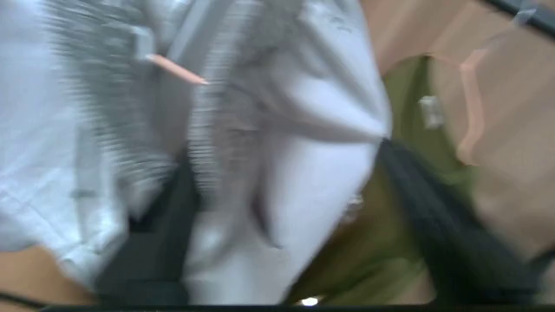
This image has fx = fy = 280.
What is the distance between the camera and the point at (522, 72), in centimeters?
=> 50.2
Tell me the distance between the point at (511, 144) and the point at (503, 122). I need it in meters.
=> 0.049
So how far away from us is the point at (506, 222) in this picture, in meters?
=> 0.640
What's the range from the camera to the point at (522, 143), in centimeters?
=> 54.8
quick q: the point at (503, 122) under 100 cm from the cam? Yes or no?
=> Yes
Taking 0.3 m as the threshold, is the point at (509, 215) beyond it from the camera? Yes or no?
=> Yes
